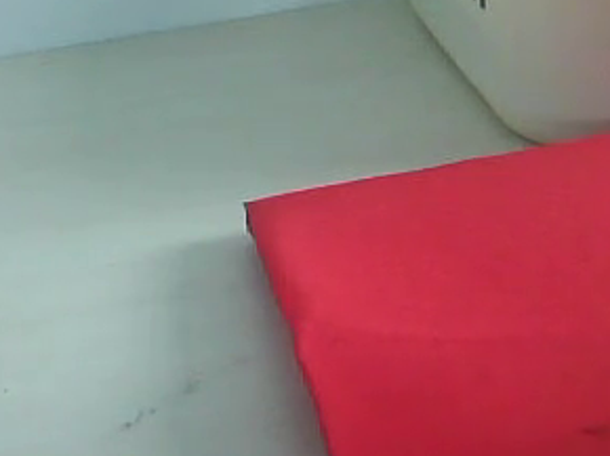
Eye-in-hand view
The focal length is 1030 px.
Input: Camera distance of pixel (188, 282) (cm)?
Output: Around 43.2 centimetres.
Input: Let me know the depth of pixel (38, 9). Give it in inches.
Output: Around 25.0 inches.
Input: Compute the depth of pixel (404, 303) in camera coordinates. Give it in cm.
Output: I'd estimate 38.5 centimetres.
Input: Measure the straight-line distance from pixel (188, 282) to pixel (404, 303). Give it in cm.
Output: My estimate is 9.8 centimetres.
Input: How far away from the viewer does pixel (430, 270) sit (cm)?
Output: Somewhere near 40.0 centimetres.
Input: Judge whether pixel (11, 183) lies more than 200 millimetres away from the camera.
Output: yes
